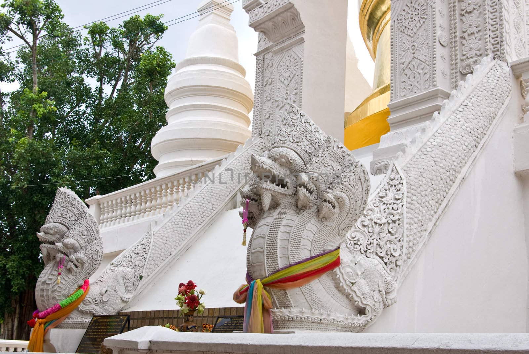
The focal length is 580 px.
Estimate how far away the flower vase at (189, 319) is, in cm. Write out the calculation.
Edges: (190, 309), (190, 331)
Physical span: about 15.3 cm
Apparent span = 331 - 309 = 22 px
Depth = focal length * physical span / apparent span = 580 * 15.3 / 22 = 403.4 cm
